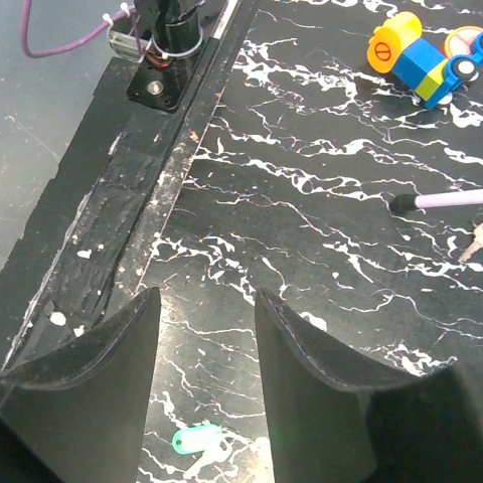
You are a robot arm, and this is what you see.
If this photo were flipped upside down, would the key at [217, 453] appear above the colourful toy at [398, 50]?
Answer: Yes.
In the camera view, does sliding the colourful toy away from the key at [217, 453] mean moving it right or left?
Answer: Right.
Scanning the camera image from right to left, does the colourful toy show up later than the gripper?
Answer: No.
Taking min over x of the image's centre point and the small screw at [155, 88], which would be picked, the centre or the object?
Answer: The object.
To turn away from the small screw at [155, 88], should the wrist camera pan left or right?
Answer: Right.
